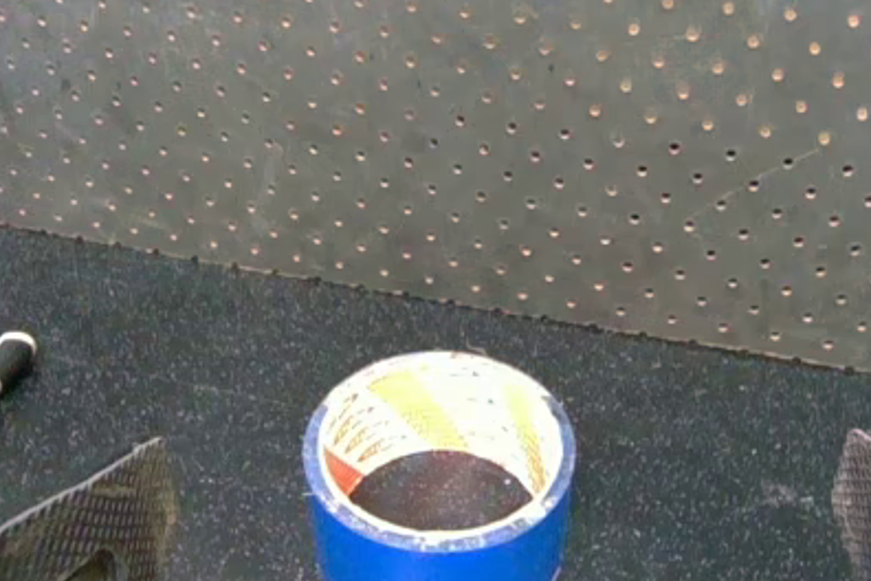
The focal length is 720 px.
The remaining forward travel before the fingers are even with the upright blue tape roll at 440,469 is 13.9 centimeters.
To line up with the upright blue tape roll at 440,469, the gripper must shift left.
